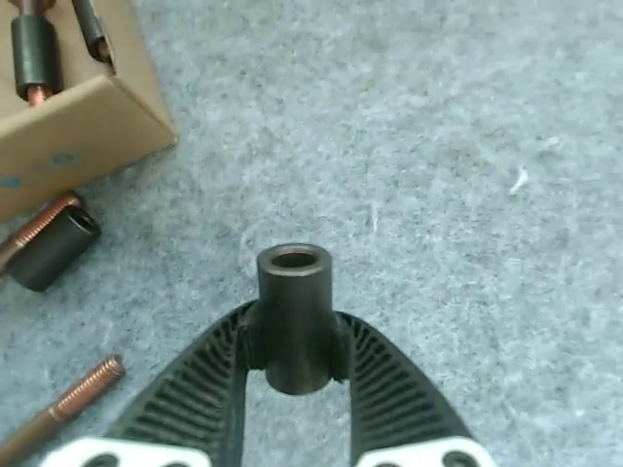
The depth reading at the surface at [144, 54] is 19.4 cm.
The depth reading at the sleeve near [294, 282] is 10.2 cm.
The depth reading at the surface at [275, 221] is 18.2 cm.
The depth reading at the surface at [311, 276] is 10.3 cm.
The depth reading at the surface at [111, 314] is 18.4 cm.
